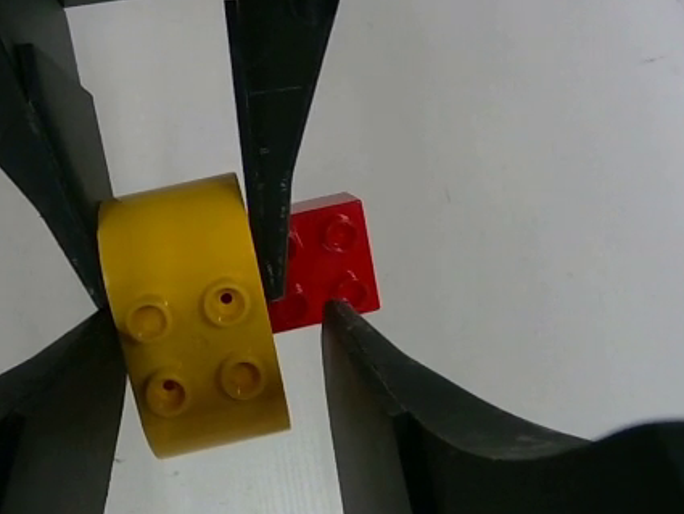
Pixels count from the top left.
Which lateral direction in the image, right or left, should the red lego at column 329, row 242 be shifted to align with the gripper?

Left.

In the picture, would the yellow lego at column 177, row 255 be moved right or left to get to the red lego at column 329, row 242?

Right.

